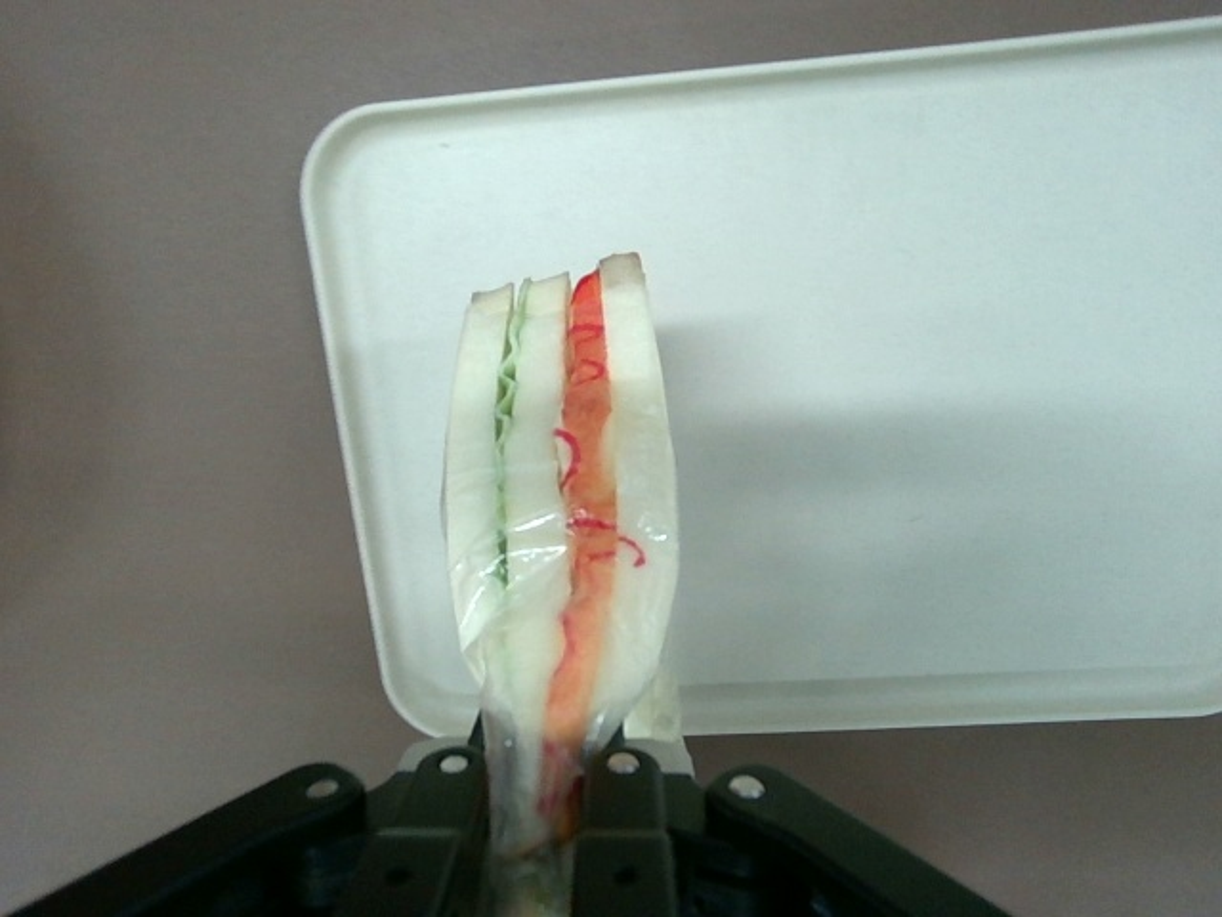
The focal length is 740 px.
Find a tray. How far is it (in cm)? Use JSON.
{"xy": [917, 383], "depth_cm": 29.2}
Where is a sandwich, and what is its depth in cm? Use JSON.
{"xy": [558, 516], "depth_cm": 13.6}
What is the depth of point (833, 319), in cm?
28.8
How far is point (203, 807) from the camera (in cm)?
36.5
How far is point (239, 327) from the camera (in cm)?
30.5
